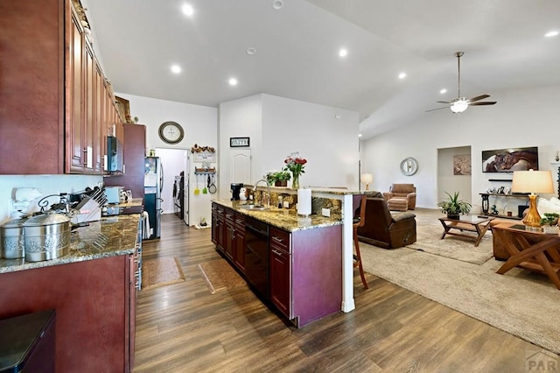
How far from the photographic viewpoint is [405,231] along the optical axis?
443 centimetres

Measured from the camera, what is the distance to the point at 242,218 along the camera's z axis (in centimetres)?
297

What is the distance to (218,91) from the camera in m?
5.70

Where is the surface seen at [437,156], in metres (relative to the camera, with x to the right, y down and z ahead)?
(6.01, -1.15, 9.12)

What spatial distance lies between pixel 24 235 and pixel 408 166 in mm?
11055

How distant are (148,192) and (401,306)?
492cm

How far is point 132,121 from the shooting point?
5051 mm

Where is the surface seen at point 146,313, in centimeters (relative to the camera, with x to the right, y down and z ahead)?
(-131, 125, 234)

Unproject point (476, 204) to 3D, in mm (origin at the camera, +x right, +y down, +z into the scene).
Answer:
(6502, 594, 7895)

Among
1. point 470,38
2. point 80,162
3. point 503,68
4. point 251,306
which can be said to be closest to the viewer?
point 80,162

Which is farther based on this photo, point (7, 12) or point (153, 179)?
point (153, 179)

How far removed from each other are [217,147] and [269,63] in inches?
108

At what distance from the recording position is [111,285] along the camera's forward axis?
1443mm

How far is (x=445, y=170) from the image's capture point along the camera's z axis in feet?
30.9

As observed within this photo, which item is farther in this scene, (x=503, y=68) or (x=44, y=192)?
(x=503, y=68)

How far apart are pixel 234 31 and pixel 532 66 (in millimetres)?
6432

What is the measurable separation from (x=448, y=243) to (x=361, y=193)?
10.6ft

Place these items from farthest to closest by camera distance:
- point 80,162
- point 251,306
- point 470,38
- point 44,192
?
1. point 470,38
2. point 251,306
3. point 44,192
4. point 80,162

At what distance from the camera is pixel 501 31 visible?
151 inches

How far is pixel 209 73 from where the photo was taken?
498 centimetres

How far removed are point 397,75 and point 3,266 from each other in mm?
7159

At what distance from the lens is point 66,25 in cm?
134

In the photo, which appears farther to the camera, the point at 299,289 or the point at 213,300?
the point at 213,300
